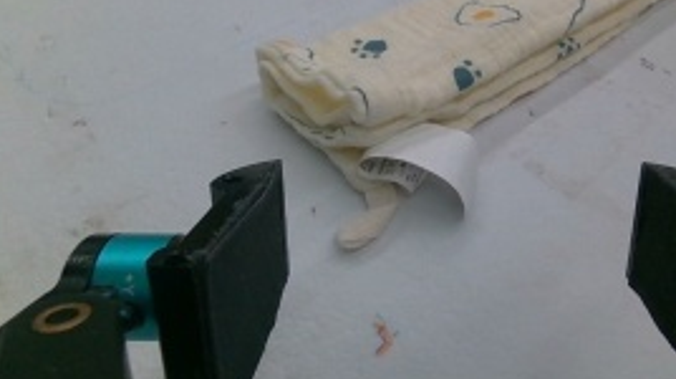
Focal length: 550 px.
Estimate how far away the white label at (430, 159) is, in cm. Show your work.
Real span ≈ 3.7 cm
Edges: (376, 144), (472, 172)
Span in the image = √((472 − 376)² + (172 − 144)²) = 100 px
Depth = focal length × real span ÷ span in the image = 550 × 3.7 ÷ 100 = 20.4 cm
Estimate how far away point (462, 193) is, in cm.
19.2
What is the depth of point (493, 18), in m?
0.239
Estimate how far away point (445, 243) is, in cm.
19.4
